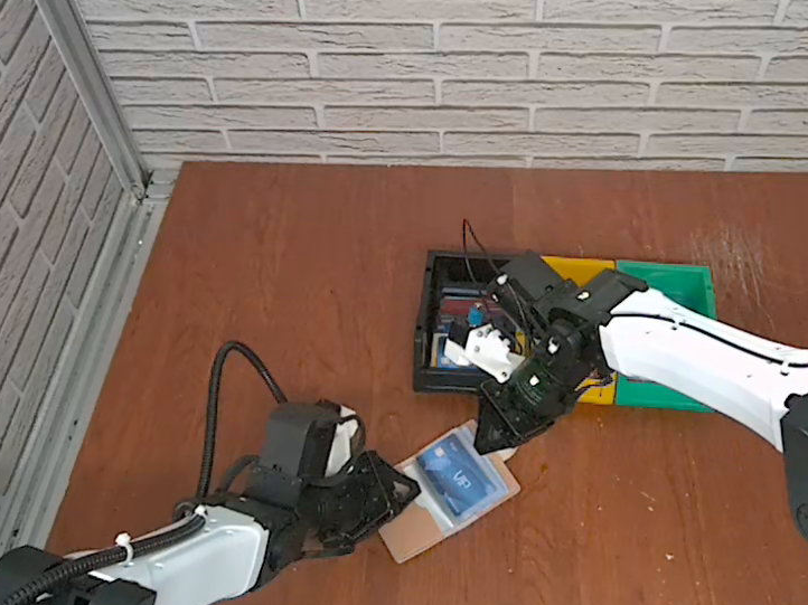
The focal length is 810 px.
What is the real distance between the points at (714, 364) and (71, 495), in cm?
74.3
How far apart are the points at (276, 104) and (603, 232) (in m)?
0.51
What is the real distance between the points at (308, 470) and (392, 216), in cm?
53.5
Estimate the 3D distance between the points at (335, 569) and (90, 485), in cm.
30.6
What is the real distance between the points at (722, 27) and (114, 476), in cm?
94.8
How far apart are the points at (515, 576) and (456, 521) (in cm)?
8.6
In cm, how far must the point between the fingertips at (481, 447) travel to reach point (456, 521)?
8.9
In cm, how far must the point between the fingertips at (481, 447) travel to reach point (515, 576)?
13.9
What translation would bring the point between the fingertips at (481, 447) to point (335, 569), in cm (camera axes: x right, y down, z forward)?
-15.7, 12.8, -1.1
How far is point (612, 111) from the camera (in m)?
1.20
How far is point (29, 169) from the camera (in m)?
0.99
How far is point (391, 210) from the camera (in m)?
1.21
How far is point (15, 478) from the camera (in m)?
0.97
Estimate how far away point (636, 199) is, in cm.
123.8
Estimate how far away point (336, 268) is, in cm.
113.3
